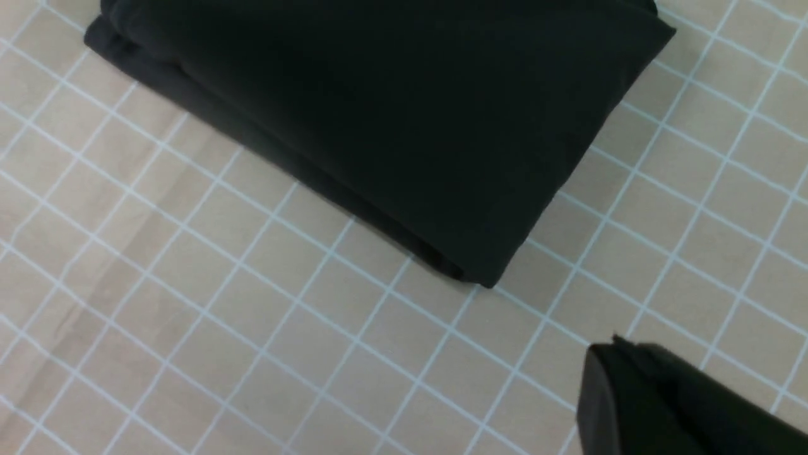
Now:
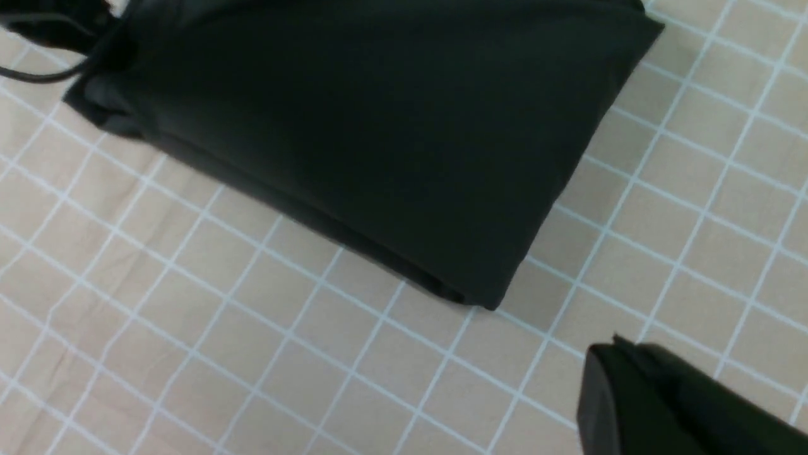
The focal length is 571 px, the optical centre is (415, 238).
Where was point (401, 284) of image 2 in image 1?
[407, 260]
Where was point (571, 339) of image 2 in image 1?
[568, 321]
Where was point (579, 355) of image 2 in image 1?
[576, 338]
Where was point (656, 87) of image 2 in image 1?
[663, 85]
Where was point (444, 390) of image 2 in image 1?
[444, 361]
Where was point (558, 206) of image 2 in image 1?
[561, 193]
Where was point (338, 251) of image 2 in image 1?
[348, 223]
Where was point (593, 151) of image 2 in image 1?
[598, 142]
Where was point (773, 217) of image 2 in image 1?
[765, 216]
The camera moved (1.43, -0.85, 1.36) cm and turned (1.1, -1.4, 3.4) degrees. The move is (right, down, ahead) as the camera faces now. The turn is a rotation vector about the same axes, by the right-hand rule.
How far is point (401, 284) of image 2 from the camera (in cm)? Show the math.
Match in image 1: (407, 260)
Lens distortion: small
Without the rotation = (407, 260) rotated by (-1.1, 1.4, -3.4) degrees = (423, 271)
Shift in x = 423 - 401 = 22 px
Pixels from centre = 423 - 415 = 8 px
Depth = (focal length × move right - pixels from centre × move ahead) / shift = (571 × 1.43 - 8 × 1.36) / 22 = (816.53 - 10.88) / 22 = 805.65 / 22 = 36.6 cm
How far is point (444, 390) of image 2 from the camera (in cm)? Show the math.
Match in image 1: (444, 361)
Lens distortion: small
Without the rotation = (444, 361) rotated by (-1.1, 1.4, -3.4) degrees = (466, 370)
Shift in x = 466 - 444 = 22 px
Pixels from centre = 466 - 415 = 51 px
Depth = (focal length × move right - pixels from centre × move ahead) / shift = (571 × 1.43 - 51 × 1.36) / 22 = (816.53 - 69.36) / 22 = 747.17 / 22 = 34.0 cm
